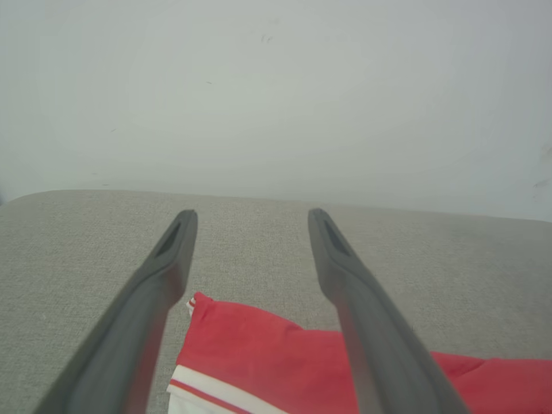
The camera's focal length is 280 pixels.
Q1. What's the distance to the spot at pixel column 398, row 292 from the camera position in inches? Tell me briefly.
A1. Roughly 12.8 in from the viewpoint.

Q2. I'm trying to figure out if the spot at pixel column 547, row 327 or the spot at pixel column 142, row 305 is closer to the camera. Which? Answer in a sentence.
A2. Pretty sure it's the spot at pixel column 142, row 305.

Q3. Distance of the spot at pixel column 366, row 132 from the lens in inches? Tell me briefly.
A3. About 24.9 in from the camera.

Q4. Based on this photo, what's the distance between the spot at pixel column 485, row 147 and the spot at pixel column 142, row 305 in inches? Answer in a sentence.
A4. It comes to 32.0 in.

Q5. The spot at pixel column 34, row 61 further away than the spot at pixel column 485, row 147? Write 1 for yes and 0 for no.
A5. 0

Q6. What distance is the spot at pixel column 268, row 89 from the camera at in inches? Tell me briefly.
A6. Depth: 22.6 in.

Q7. Not the pixel distance, the real one: how far is the spot at pixel column 366, row 132 from the spot at pixel column 547, row 327 in inches? Tell me briefly.
A7. Around 17.7 in, point to point.

